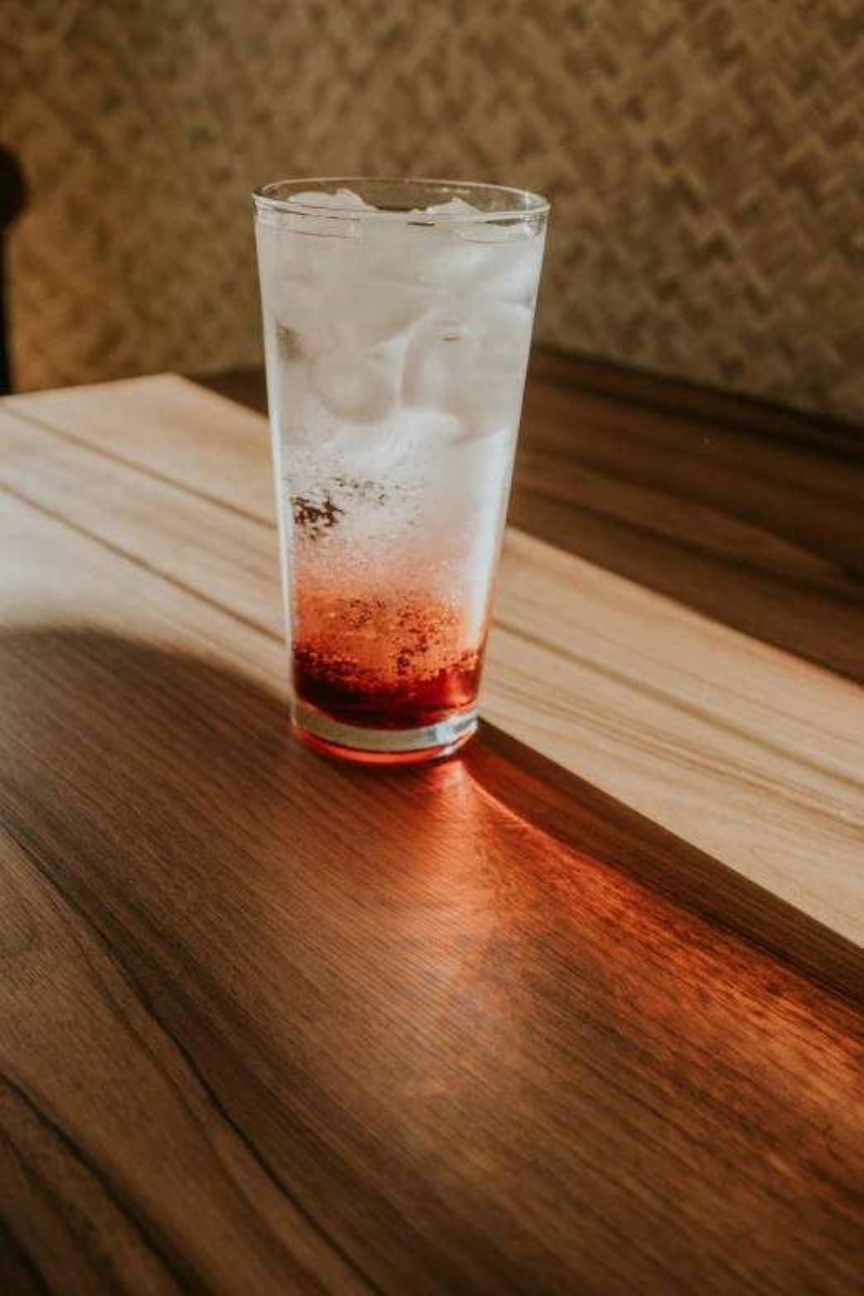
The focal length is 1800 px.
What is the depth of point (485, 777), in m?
0.533
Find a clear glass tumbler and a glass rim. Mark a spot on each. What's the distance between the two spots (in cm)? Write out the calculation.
Clear glass tumbler: pixel (394, 442), depth ≈ 50.5 cm
Glass rim: pixel (378, 216), depth ≈ 47.5 cm
Difference across the image ≈ 5.6 cm
Depth difference = 50.5 - 47.5 = 3.0 cm
Straight-line distance = √(difference across the image² + depth difference²) = √(5.6² + 3.0²) = 6.4 cm
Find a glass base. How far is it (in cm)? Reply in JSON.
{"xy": [383, 737], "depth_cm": 53.4}
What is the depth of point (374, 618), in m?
0.522
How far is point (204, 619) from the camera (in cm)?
62.5
